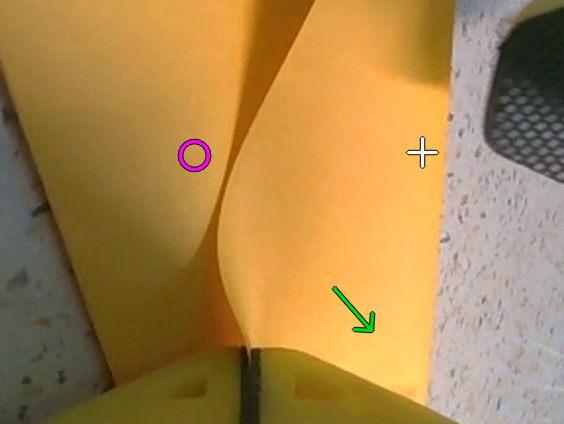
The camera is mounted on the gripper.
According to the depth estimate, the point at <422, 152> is 120 millimeters from the camera.
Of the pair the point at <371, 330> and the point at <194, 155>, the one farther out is the point at <371, 330>.
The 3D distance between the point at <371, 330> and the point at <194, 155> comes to 54 millimeters.
